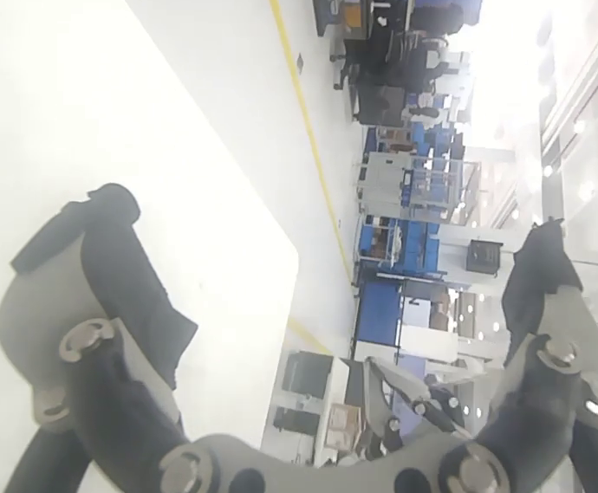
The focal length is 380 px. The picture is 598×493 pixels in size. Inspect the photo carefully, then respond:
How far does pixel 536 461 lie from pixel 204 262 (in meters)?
0.509

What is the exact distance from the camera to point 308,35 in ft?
9.392

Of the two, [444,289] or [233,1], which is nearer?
[233,1]

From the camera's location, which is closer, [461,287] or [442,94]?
[442,94]

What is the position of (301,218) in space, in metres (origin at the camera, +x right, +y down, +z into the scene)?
(0.045, -0.261, 3.331)

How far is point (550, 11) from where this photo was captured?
5.155 metres

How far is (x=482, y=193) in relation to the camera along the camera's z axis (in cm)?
612.2

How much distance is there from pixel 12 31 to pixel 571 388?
0.345 meters

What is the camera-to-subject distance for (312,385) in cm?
251.6

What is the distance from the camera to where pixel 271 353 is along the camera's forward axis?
0.900m

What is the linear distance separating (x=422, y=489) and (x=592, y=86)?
25.240 feet

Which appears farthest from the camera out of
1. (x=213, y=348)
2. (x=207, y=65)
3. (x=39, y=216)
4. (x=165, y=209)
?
(x=207, y=65)

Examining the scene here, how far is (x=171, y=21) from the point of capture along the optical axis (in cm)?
144.4

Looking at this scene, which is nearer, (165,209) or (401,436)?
(401,436)

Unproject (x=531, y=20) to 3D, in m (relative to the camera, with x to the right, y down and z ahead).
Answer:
(3.486, -3.386, 5.138)

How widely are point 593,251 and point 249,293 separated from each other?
619.2 centimetres

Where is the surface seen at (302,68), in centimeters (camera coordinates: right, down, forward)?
(4.8, -136.3, 283.4)

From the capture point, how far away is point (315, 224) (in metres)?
3.826

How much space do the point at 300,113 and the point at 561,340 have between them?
3.090m

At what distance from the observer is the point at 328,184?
159.80 inches

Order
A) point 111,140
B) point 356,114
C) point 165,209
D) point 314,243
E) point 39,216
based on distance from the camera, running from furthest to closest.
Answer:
1. point 356,114
2. point 314,243
3. point 165,209
4. point 111,140
5. point 39,216

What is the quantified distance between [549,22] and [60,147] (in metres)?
7.227

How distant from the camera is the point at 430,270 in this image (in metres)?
5.689
